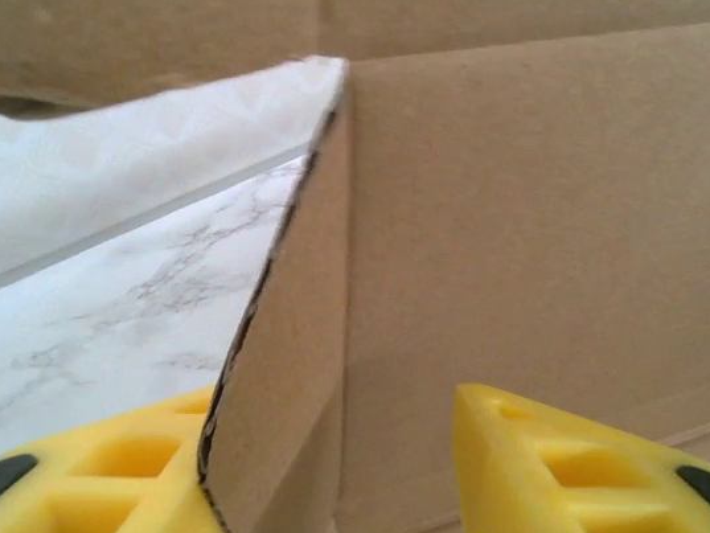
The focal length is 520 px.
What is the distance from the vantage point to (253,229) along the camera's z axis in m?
0.356

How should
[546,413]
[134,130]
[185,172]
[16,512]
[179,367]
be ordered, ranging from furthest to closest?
1. [185,172]
2. [134,130]
3. [179,367]
4. [546,413]
5. [16,512]

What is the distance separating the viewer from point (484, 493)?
0.249 feet

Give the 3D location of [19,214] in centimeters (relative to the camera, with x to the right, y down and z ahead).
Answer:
(-21.5, -3.3, 32.6)

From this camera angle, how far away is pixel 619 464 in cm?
6.8

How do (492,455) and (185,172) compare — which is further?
(185,172)

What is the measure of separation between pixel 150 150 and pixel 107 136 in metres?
0.032

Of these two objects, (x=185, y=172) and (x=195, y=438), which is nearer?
(x=195, y=438)

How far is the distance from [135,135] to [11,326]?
0.142 m

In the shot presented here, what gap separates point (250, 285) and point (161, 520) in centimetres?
26.9

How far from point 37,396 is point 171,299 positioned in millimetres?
84

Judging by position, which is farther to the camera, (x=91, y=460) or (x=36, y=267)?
(x=36, y=267)

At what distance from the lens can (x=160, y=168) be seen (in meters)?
0.376

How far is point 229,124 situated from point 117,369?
203mm

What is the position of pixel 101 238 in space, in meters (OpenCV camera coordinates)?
(-0.172, -0.019, 0.347)

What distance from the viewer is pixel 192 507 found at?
6.2cm

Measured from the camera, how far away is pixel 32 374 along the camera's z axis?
27.3cm

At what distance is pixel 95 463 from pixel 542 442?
60mm

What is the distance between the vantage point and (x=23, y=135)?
0.298 m

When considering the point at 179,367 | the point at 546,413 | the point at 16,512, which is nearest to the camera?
the point at 16,512

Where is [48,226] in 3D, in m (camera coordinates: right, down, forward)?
(-0.205, -0.027, 0.342)

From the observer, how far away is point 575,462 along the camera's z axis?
0.073 meters

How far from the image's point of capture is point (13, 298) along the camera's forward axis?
1.010 ft
